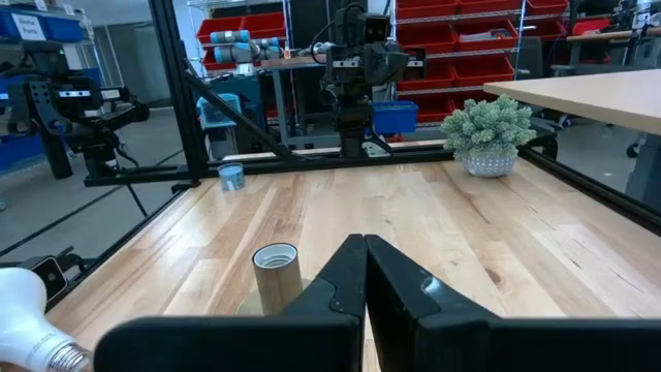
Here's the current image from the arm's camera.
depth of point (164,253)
0.46m
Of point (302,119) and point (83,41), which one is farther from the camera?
point (83,41)
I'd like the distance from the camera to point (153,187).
0.79m
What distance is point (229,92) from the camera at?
2.31m
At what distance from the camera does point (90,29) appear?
3.56m
